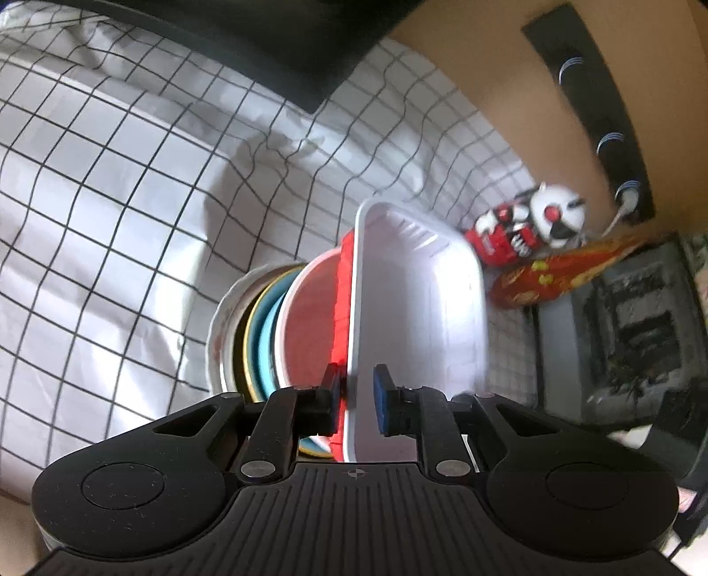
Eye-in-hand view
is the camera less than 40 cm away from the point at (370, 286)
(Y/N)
Y
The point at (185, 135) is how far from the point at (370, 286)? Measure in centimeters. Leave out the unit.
20.5
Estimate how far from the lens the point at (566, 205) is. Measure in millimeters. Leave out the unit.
400
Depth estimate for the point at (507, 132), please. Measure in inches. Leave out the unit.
17.0
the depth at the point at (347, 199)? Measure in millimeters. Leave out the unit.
412
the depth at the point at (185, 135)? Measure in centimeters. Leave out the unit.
22.9
